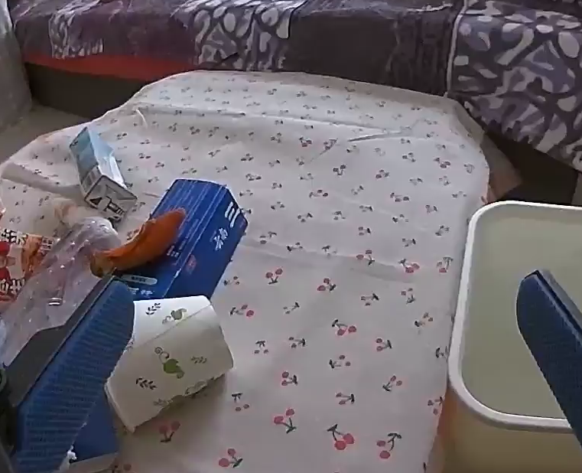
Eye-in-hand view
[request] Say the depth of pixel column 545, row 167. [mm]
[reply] About 655 mm.
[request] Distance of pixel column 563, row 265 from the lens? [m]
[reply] About 0.405 m.
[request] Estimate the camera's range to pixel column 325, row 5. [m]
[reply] About 0.694 m.
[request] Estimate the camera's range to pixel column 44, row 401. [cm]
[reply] About 7.6 cm.
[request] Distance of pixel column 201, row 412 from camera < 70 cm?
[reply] Yep.
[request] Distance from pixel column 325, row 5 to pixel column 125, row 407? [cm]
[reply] About 66.3 cm.
